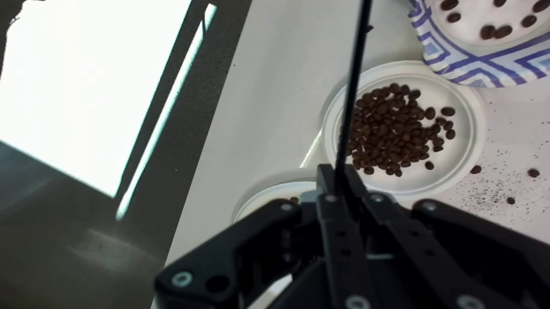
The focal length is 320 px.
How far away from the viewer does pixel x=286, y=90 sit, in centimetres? 32.6 centimetres
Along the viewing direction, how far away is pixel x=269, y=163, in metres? 0.376 metres
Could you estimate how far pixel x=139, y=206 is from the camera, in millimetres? 1778 millimetres
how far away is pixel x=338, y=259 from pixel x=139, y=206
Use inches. 74.3 inches
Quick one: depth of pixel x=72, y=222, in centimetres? 190.8 centimetres
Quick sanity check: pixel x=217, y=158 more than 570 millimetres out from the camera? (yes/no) No
